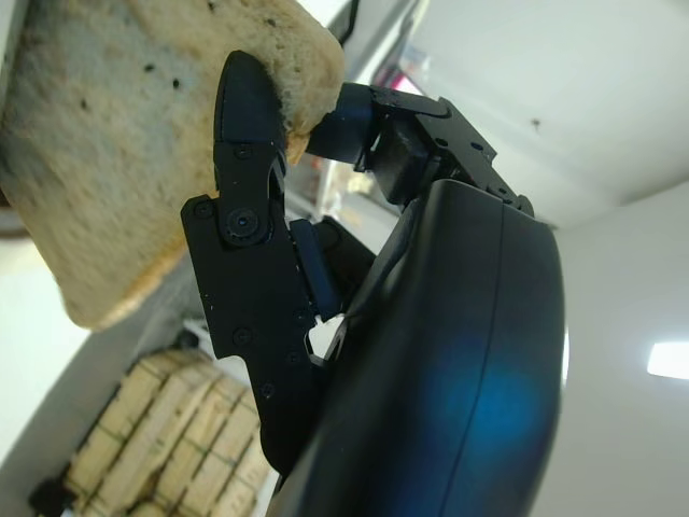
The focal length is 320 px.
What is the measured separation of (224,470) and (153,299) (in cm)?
158.2

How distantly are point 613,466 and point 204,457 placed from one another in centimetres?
282.9

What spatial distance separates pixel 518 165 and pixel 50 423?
144.74 inches

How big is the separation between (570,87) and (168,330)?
3.420m

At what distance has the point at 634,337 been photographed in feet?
5.645

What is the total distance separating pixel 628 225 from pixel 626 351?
903mm

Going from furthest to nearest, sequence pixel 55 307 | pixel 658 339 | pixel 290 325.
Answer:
pixel 658 339 → pixel 55 307 → pixel 290 325

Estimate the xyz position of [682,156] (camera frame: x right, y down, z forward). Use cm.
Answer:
(194.1, -54.6, 175.2)

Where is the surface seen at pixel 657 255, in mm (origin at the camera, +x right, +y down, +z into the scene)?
(1849, 9, 1826)

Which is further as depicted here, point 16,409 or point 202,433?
point 202,433

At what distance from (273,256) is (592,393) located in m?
2.359

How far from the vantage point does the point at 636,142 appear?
72.55 inches

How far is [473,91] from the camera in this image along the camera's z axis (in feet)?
7.098

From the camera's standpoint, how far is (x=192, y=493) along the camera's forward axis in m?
2.682

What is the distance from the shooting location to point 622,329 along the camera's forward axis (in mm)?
1809

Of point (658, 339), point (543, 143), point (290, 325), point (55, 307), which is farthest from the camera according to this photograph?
point (543, 143)

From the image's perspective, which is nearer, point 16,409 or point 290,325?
point 290,325

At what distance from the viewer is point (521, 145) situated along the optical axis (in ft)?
7.589

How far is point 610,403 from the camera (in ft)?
5.444

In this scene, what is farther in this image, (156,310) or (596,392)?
(156,310)

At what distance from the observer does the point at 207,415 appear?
9.261 feet

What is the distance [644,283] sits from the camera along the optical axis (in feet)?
5.968

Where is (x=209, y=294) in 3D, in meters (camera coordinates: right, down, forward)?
(-0.028, 0.009, 0.071)
